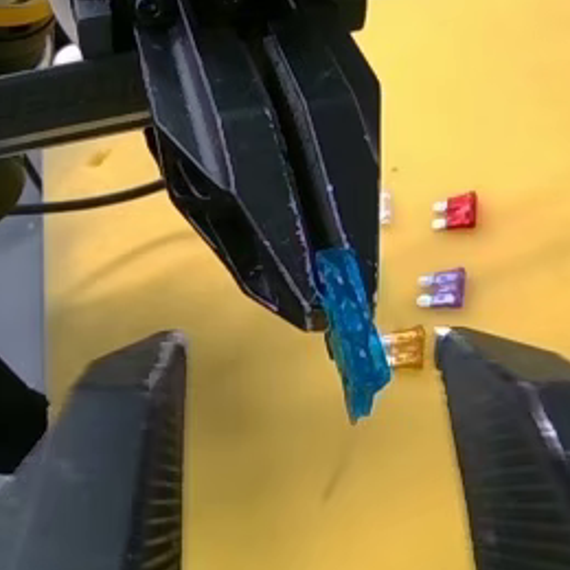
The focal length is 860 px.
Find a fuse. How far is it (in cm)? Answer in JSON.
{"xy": [347, 321], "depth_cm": 10.4}
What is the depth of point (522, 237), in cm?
35.5
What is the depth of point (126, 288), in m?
0.43
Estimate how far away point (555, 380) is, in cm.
7.7
